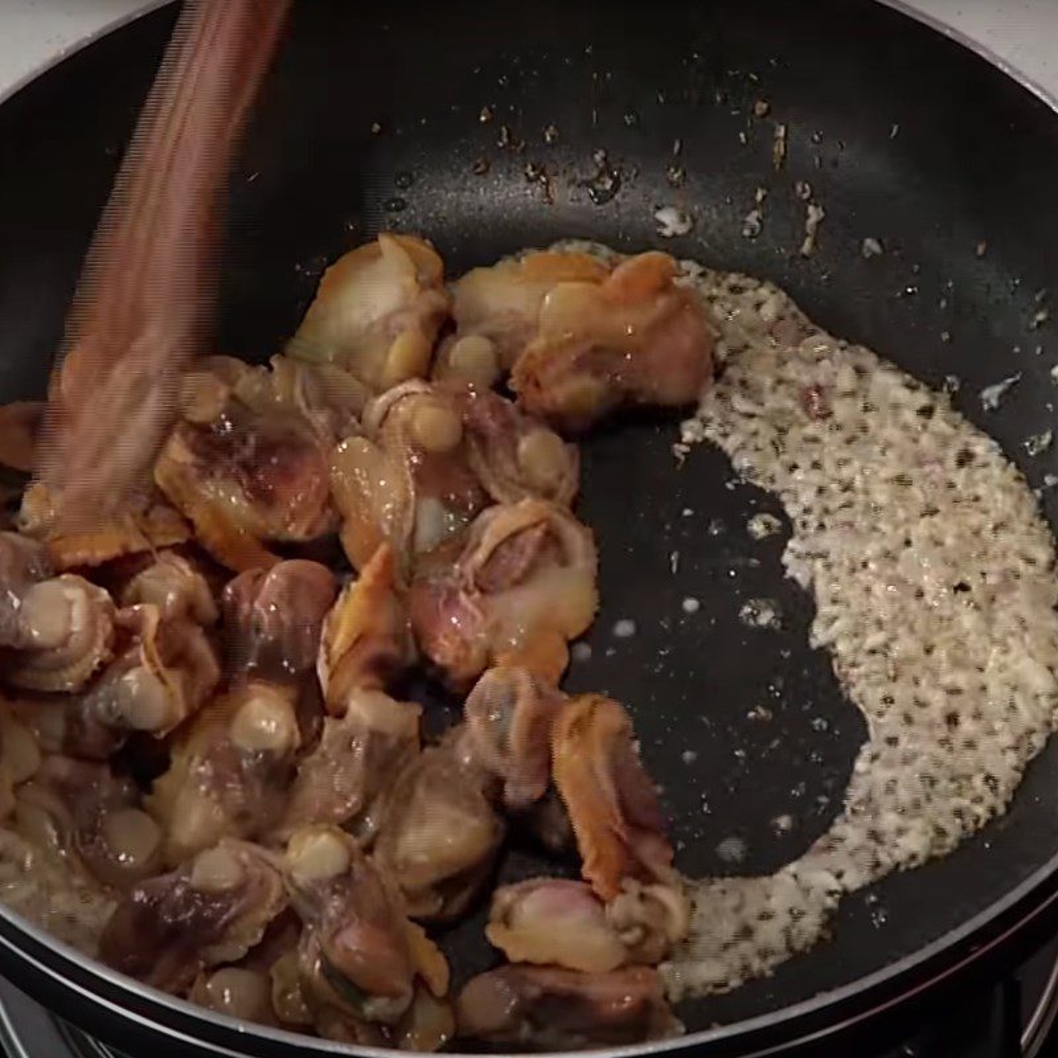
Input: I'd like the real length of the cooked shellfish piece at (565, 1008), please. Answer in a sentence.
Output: The longest side of the cooked shellfish piece at (565, 1008) is approximately 0.047 m.
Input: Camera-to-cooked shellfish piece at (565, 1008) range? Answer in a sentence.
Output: From where the picture was taken, the cooked shellfish piece at (565, 1008) is about 0.526 m away.
